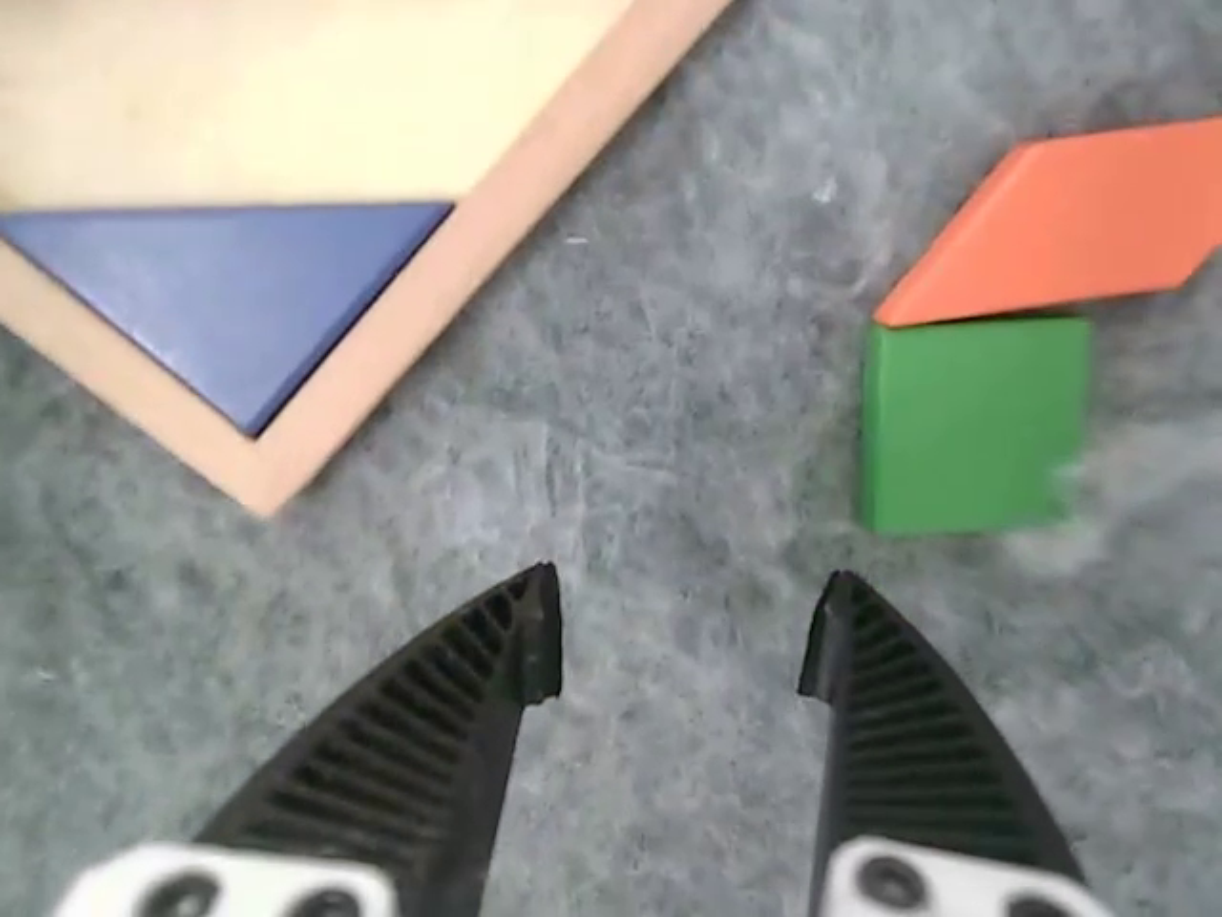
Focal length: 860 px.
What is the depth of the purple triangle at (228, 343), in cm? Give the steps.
Real size ≈ 3.2 cm
Endpoints: (225, 208), (230, 420)
Apparent size = √((230 − 225)² + (420 − 208)²) = 212 px
Depth = focal length × real size / apparent size = 860 × 3.2 / 212 = 13.0 cm
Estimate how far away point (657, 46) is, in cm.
13.1
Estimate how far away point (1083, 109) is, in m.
0.138
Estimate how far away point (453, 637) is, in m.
0.109
